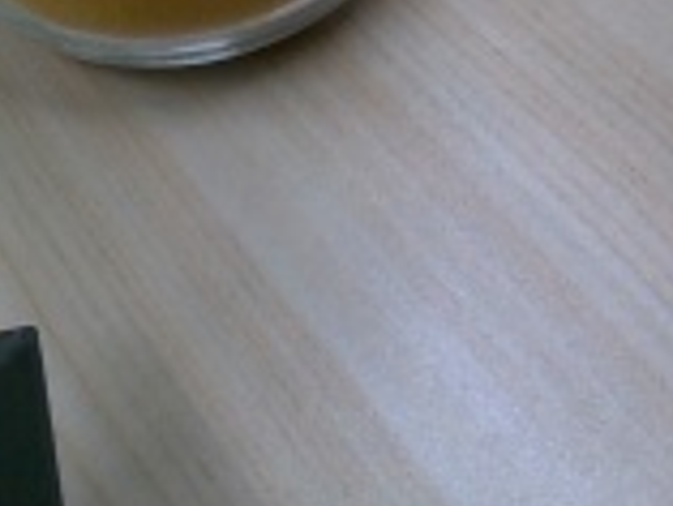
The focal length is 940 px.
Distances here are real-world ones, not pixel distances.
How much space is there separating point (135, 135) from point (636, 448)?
6.9 cm

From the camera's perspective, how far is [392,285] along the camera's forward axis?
10.4 cm

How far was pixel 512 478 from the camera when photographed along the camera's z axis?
91 mm

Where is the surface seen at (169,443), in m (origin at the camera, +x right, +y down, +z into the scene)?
(-0.017, 0.019, 0.095)

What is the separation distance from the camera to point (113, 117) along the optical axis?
118 mm

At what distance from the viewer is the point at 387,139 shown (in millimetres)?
114

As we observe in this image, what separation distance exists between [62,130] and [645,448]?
0.255ft

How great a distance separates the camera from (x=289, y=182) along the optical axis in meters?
0.112

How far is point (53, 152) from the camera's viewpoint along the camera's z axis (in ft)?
0.381

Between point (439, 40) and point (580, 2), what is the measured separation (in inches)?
0.80

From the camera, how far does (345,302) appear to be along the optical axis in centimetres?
10.3

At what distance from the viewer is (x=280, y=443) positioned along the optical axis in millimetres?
95

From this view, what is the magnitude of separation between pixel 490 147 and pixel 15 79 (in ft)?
0.198

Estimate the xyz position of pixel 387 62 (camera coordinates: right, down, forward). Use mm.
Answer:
(7, -24, 121)

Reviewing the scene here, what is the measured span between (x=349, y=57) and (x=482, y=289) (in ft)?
0.123

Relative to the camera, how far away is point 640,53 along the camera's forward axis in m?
0.119

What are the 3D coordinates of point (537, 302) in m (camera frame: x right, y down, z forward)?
(0.022, 0.005, 0.101)
